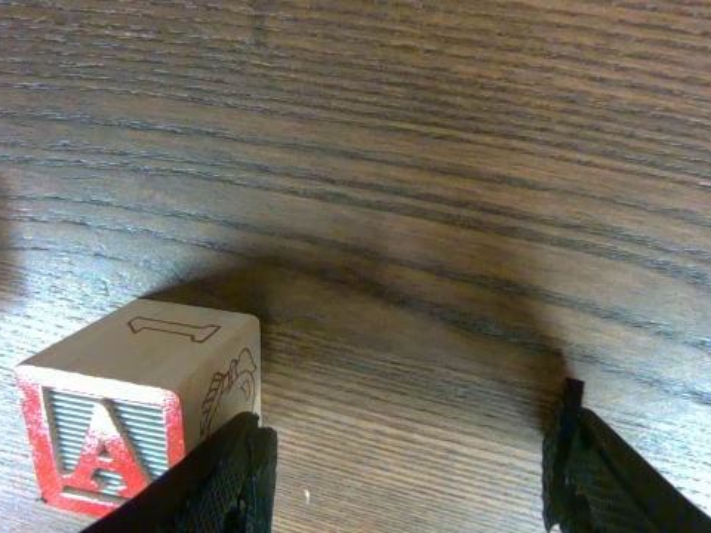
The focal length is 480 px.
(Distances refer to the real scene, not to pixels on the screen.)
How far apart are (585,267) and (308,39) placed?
65 mm

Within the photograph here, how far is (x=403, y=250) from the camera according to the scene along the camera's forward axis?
9.2cm

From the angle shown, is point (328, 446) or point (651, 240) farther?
point (328, 446)

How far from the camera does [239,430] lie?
0.271 feet

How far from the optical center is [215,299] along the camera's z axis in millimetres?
106

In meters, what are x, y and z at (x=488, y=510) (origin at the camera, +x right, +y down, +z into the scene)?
(0.030, 0.055, 0.106)

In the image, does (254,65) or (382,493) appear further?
(382,493)

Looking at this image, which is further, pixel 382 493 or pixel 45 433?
pixel 382 493

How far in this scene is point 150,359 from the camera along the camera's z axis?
0.286 feet

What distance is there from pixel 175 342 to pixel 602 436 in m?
0.076

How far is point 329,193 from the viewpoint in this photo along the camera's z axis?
9.3 centimetres

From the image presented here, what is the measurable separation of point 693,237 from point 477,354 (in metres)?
0.044

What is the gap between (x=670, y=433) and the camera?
0.298 ft

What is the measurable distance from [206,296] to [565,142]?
7.8 cm

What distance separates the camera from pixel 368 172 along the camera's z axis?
90mm

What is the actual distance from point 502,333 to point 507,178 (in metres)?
0.030

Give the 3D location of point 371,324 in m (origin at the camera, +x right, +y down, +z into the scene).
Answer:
(0.003, 0.012, 0.099)

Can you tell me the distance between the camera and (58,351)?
0.089 m

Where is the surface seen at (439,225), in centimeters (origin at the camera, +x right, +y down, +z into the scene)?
(1.6, -0.8, 9.0)

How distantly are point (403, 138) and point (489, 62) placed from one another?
1.9cm

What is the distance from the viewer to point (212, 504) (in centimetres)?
7.0
